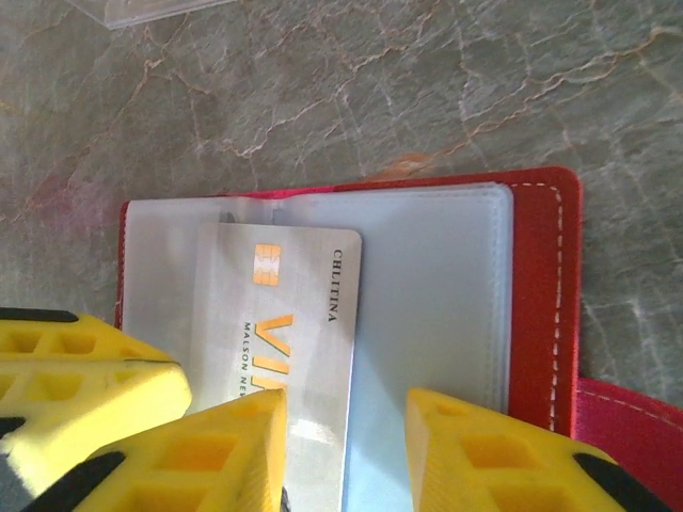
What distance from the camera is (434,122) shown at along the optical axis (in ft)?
0.331

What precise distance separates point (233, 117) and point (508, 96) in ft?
0.295

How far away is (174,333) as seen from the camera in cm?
13.6

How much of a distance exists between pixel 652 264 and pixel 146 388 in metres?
0.113

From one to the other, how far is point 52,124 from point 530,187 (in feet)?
0.800

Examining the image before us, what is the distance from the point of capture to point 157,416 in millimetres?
105

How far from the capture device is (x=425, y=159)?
102mm

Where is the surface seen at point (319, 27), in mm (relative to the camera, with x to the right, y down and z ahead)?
(-8, -66, 122)

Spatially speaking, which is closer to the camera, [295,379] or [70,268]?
[295,379]

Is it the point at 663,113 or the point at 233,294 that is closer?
the point at 663,113

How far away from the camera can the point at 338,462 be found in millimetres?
101

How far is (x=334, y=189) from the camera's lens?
116 millimetres

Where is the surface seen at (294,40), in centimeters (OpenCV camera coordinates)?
(-1.6, -6.5, 12.7)

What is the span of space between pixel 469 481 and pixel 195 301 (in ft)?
0.317

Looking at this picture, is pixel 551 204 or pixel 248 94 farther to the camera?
pixel 248 94

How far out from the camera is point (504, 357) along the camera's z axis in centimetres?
8.5

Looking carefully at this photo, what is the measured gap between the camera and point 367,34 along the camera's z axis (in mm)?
113

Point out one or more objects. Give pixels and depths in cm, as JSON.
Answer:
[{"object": "red folding wallet", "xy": [544, 299], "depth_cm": 8.2}]
